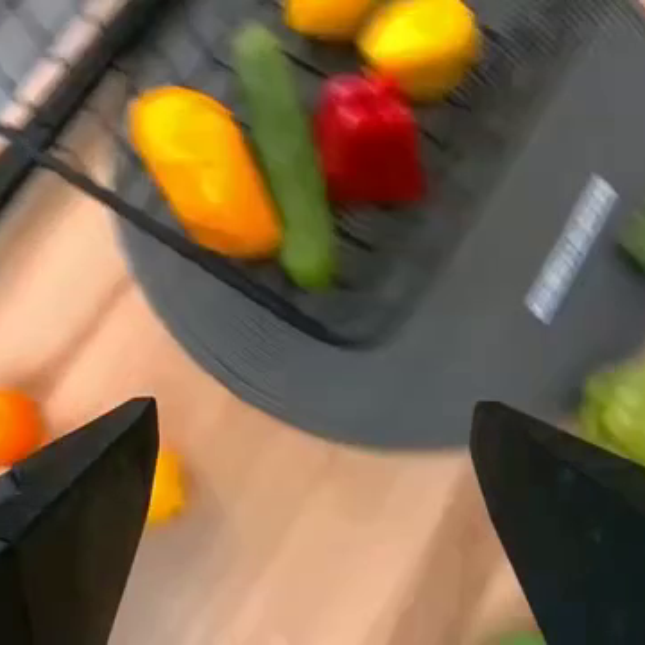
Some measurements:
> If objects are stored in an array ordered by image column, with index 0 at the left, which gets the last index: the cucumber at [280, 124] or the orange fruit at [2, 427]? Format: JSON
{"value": "the cucumber"}
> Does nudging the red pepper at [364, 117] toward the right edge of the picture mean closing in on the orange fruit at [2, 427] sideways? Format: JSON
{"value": "no"}
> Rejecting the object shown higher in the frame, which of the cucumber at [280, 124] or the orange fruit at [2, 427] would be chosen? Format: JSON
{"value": "the orange fruit"}
